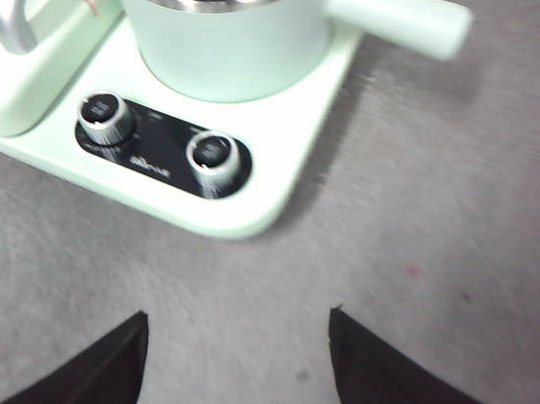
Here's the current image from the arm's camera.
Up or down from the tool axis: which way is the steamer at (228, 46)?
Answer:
It's up.
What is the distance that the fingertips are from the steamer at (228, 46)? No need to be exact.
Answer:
That's about 20 cm.
